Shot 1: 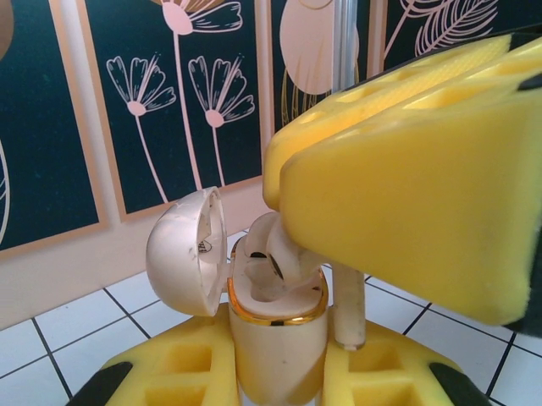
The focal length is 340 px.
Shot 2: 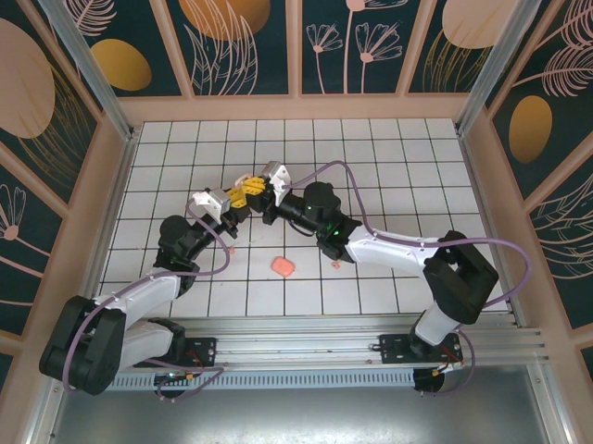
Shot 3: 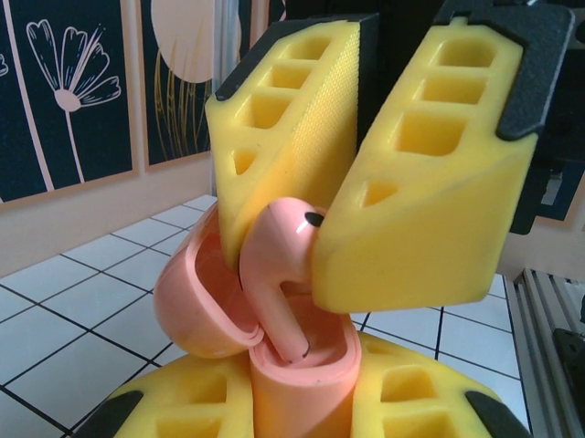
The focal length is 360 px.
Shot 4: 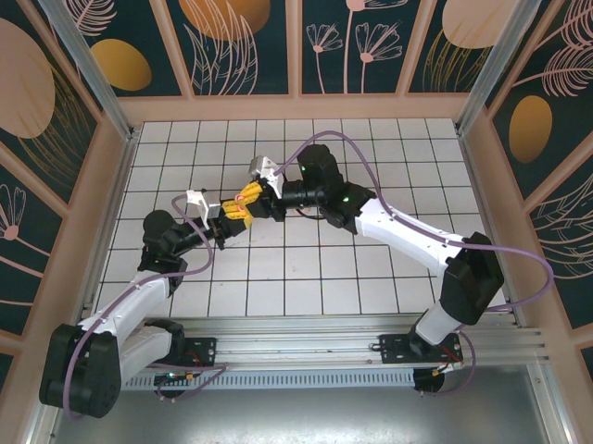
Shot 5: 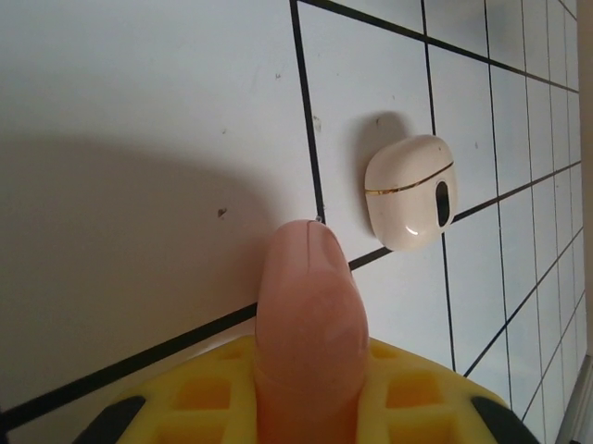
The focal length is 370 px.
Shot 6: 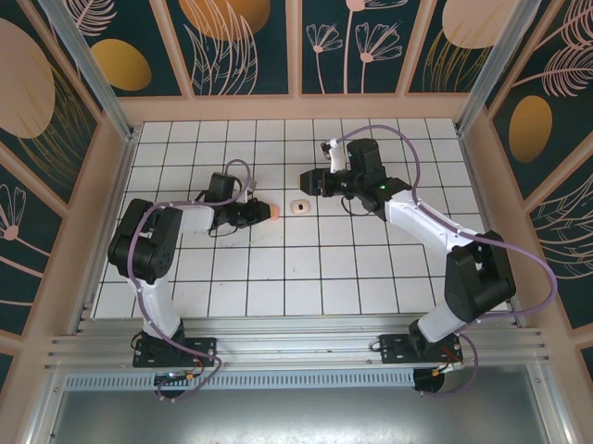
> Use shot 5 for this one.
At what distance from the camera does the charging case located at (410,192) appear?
13.8 centimeters
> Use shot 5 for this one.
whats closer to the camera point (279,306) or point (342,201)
Point (279,306)
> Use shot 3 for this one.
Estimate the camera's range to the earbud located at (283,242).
5.7 centimeters
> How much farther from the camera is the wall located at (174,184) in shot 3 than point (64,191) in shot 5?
74.5 centimeters
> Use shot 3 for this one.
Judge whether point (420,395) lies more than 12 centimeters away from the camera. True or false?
False
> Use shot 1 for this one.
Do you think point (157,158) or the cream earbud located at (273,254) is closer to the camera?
The cream earbud located at (273,254)
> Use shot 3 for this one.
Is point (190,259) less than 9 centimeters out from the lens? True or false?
True
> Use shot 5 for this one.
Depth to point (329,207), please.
13.8 centimeters
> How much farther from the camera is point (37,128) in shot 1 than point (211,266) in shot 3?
36.9 centimeters
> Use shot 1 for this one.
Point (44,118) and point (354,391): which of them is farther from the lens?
Point (44,118)
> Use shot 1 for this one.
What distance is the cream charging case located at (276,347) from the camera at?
7.2 centimeters
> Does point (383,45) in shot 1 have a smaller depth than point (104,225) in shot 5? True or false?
False
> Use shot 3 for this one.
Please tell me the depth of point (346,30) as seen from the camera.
8.7 centimeters
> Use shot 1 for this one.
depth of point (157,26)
51.6 centimeters
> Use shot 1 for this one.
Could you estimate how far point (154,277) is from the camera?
8.0 centimeters
